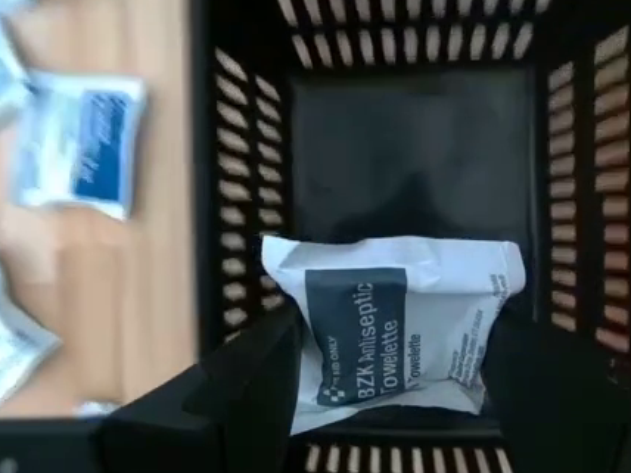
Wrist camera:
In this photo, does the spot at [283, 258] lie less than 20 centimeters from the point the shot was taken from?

Yes.

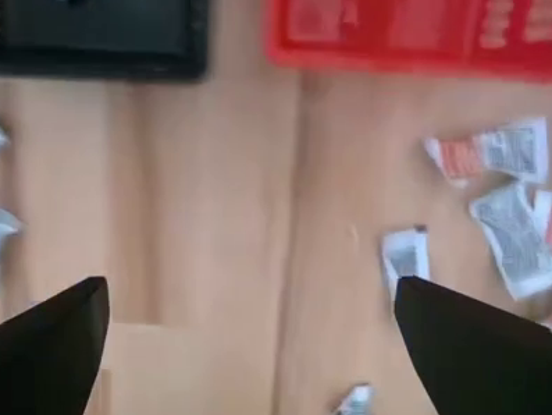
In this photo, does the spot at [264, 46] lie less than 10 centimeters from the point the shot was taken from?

No.

